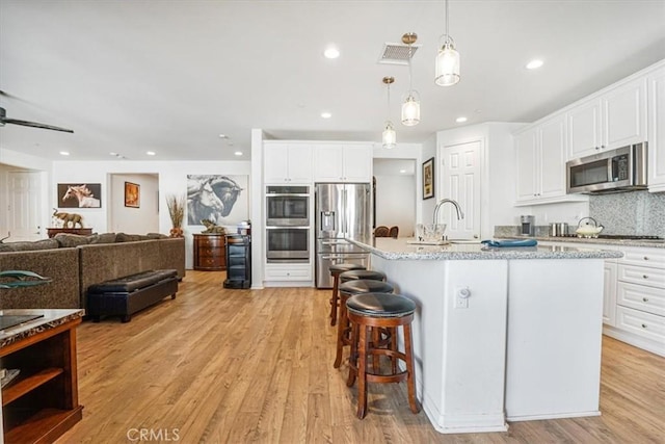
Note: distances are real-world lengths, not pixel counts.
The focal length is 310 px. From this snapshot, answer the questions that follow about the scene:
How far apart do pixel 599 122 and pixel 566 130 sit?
1.36ft

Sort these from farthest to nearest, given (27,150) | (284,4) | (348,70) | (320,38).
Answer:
1. (27,150)
2. (348,70)
3. (320,38)
4. (284,4)

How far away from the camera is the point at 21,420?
1.50m

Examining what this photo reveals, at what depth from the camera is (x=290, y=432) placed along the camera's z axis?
1.56m

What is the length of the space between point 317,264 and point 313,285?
1.21ft

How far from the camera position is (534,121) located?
4426 millimetres

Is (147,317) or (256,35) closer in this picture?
(256,35)

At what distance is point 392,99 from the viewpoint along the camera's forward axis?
143 inches

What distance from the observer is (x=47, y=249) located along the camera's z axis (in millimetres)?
2938

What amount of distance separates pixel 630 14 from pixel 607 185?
1531 millimetres

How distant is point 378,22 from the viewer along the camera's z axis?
2234mm

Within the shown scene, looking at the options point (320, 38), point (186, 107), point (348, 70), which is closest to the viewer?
point (320, 38)

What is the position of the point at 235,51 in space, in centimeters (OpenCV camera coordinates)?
(-83, -145, 262)

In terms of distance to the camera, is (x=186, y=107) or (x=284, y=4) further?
(x=186, y=107)

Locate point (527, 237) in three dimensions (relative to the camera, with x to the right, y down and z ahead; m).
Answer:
(2.68, 0.21, 4.23)

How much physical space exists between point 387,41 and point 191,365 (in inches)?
115

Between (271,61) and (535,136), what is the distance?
347 cm

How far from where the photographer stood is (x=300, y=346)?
2.62 m

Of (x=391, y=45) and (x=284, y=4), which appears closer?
(x=284, y=4)

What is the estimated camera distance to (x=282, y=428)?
1585 mm

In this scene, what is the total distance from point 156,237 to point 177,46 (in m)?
3.34

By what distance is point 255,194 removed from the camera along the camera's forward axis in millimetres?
4852

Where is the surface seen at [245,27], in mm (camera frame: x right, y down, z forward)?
(-649, -1454, 2299)
